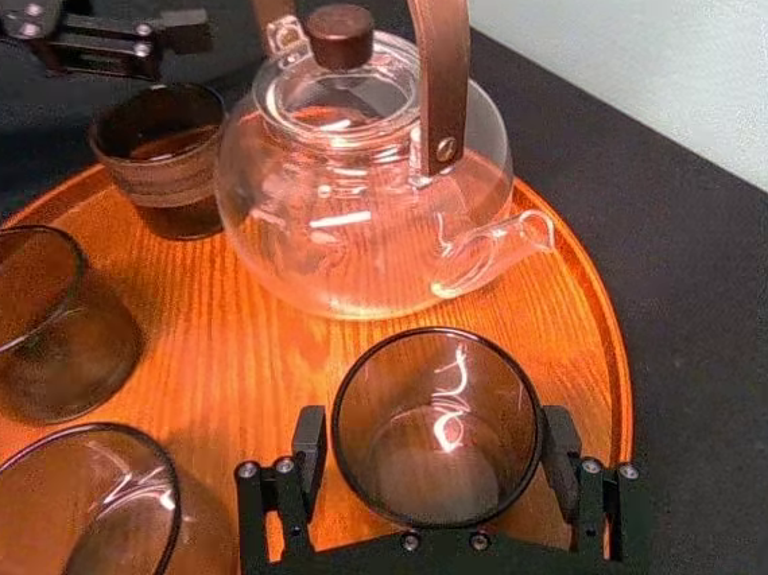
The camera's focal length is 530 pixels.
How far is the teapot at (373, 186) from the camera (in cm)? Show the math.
Actual size ≈ 13.0 cm
Edges: (312, 14), (418, 309)
Size in pixels = √((418 - 312)² + (309 - 14)²) = 313 px
Distance from the camera = focal length · actual size / size in pixels = 530 · 13.0 / 313 = 22.0 cm
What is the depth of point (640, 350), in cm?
24.9
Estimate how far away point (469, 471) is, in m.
0.20
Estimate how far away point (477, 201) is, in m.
0.22
